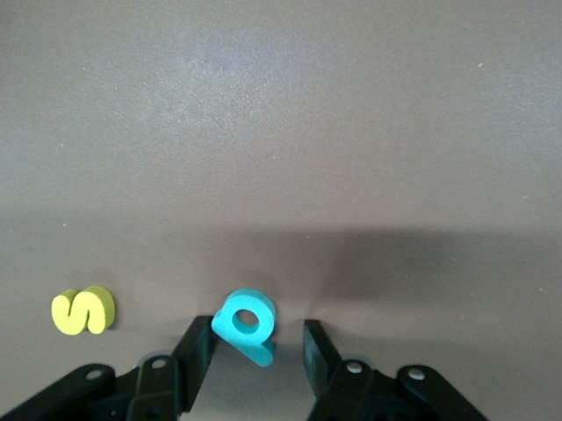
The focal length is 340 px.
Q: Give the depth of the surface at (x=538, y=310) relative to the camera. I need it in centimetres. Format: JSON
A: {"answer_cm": 14.7}
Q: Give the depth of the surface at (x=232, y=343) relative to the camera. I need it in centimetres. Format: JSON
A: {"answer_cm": 14.9}
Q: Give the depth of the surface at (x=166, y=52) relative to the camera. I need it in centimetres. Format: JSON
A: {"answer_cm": 14.4}
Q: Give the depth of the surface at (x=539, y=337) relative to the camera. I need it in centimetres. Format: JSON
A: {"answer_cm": 14.8}
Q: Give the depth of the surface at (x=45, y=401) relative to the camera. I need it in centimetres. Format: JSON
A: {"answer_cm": 9.6}
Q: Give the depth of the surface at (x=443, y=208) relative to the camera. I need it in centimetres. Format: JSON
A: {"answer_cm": 14.5}
